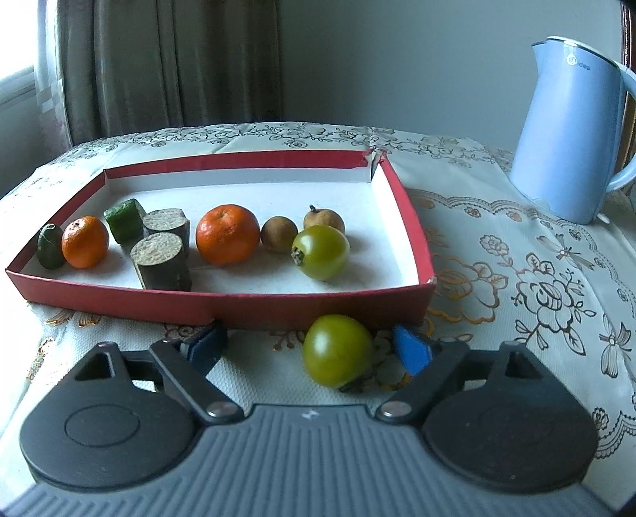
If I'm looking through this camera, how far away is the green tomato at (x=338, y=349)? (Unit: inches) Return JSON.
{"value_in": 4.8}

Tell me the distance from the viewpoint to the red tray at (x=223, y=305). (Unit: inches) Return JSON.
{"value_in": 5.5}

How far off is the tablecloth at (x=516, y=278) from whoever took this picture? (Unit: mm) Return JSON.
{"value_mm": 190}

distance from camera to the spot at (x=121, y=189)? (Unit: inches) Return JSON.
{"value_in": 11.5}

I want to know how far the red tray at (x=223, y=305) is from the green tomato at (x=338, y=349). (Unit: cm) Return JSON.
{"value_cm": 6.0}

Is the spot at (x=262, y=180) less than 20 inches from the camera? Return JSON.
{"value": true}

